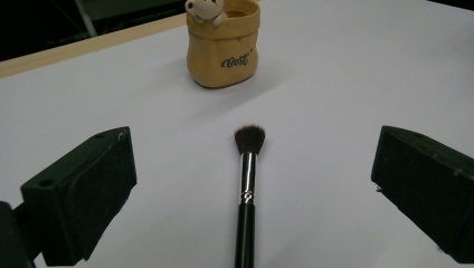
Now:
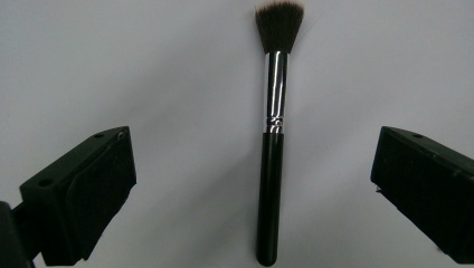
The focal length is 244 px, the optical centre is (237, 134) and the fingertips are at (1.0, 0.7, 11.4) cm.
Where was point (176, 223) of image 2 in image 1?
out of view
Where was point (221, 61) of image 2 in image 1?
[209, 161]
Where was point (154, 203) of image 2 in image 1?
out of view
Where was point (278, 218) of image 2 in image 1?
out of view
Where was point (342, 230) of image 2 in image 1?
out of view
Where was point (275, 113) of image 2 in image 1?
[248, 190]
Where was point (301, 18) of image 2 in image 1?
[263, 136]
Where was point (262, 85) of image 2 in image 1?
[237, 175]
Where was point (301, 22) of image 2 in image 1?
[264, 139]
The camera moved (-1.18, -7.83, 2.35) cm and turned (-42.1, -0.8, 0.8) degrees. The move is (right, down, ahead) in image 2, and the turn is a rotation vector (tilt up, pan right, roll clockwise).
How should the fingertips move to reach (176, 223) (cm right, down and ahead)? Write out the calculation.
Same point in image 1: out of view, so can't triangulate
Depth by eye ≈ 13.8 cm
Right of the camera = (x - centre x) * depth / focal length = (176 - 237) * 13.8 / 244 = -3.5 cm
Down from the camera = (y - centre y) * depth / focal length = (223 - 134) * 13.8 / 244 = 5.0 cm
Offset = (right, down, depth) - fingertips = (-3.5, 5.0, 13.8) - (1.0, 0.7, 11.4) = (-4.5, 4.3, 2.4) cm
Between the fingers? no
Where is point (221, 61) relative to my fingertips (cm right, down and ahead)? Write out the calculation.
Same point in image 1: (209, 161)
Lens distortion: small
Corrected for the turn = (209, 161) rotated by (42.1, 0.8, -0.8) degrees = (206, -41)
Shift in y = -41 - 61 = -102 px
Pixels from centre = -41 - 134 = -175 px
Depth = (focal length * move down - pixels from centre * move ahead) / shift = (244 * (-7.83) - (-175) * 2.35) / (-102) = (-1910.52 - (-411.25)) / (-102) = -1499.27 / (-102) = 14.7 cm
Right of the camera = (x - centre x) * depth / focal length = (221 - 237) * 14.7 / 244 = -1.0 cm
Down from the camera = (y - centre y) * depth / focal length = (61 - 134) * 14.7 / 244 = -4.4 cm
Offset = (right, down, depth) - fingertips = (-1.0, -4.4, 14.7) - (1.0, 0.7, 11.4) = (-2.0, -5.1, 3.3) cm
Between the fingers? no
